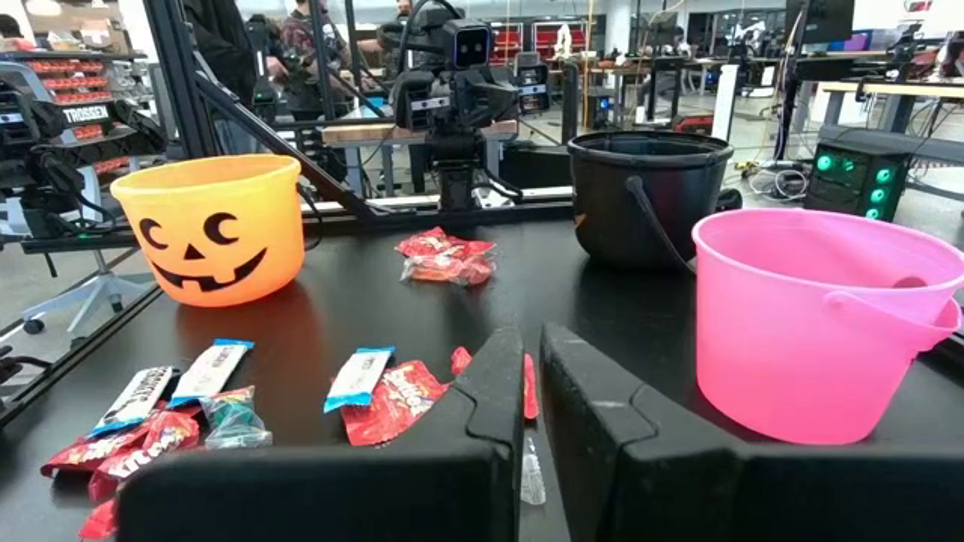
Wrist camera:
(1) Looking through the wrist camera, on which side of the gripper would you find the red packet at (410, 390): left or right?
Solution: left
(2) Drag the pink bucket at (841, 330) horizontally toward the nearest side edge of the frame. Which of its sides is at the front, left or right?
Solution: right
